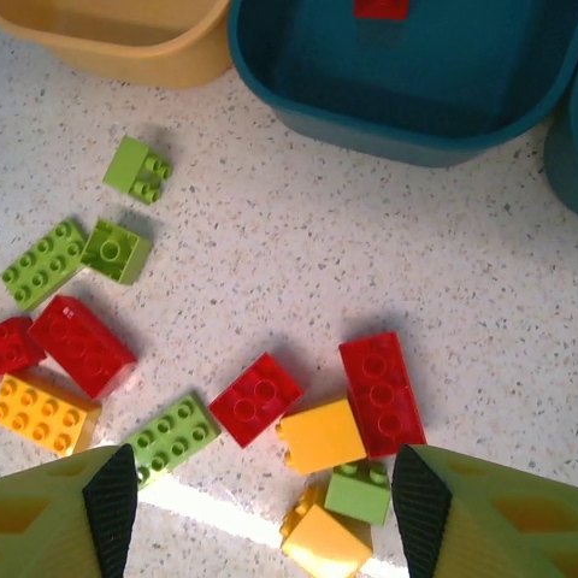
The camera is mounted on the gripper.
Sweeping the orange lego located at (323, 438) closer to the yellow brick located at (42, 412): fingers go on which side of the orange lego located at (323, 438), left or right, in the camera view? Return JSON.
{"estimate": "right"}
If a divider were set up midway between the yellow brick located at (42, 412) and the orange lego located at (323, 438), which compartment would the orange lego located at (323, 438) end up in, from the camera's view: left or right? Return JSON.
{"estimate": "right"}
